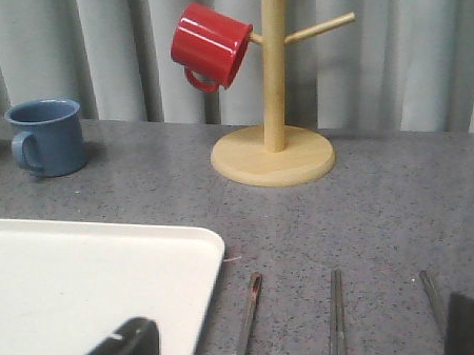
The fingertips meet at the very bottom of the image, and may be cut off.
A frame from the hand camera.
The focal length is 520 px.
Operator: How much do the fingers need to go left or right to get in line with the tray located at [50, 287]?
Robot: 203 mm to the left
Operator: What depth would a depth sensor at the camera report for the tray?
Robot: About 422 mm
